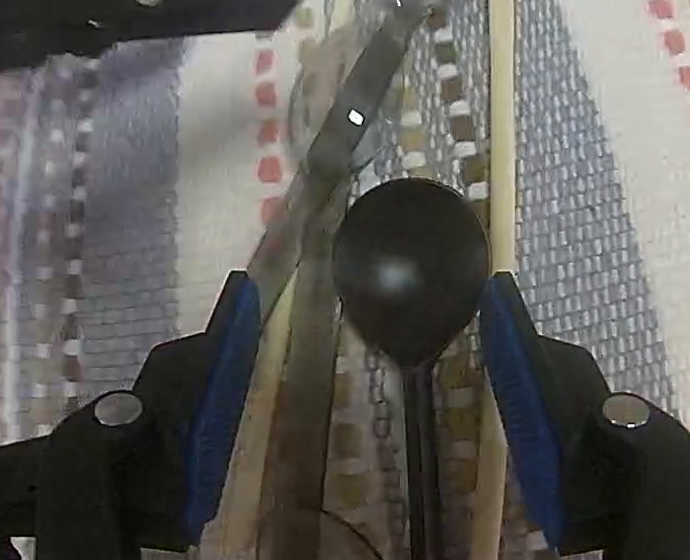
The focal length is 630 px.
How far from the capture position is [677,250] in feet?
0.465

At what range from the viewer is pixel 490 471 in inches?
5.53

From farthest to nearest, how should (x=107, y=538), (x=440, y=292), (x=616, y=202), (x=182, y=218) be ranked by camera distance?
(x=182, y=218)
(x=616, y=202)
(x=440, y=292)
(x=107, y=538)

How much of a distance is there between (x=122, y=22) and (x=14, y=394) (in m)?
0.134

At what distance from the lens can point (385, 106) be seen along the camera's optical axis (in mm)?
172

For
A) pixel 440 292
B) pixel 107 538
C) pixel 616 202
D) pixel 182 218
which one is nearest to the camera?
pixel 107 538

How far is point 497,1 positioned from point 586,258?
0.265 feet

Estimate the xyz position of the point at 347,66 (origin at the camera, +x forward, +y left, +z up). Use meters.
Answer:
(0.178, 0.000, 0.063)

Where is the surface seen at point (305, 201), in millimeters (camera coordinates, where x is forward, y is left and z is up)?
(170, 11, 22)

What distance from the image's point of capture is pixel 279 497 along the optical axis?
0.499 ft

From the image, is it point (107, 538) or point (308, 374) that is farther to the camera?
point (308, 374)

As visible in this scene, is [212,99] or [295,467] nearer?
[295,467]

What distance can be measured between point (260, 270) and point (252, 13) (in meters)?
0.071

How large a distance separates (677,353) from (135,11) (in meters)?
0.141

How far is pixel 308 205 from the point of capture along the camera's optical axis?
0.170 metres

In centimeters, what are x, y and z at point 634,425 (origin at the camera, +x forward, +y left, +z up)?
(7.2, -3.6, -2.0)

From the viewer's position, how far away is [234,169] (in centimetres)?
17.9

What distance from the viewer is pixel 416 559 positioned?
0.135 m

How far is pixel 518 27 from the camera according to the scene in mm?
168

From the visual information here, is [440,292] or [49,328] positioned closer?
[440,292]

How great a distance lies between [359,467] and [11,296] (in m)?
0.126

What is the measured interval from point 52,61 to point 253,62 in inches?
3.57

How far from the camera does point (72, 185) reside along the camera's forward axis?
19.4 cm
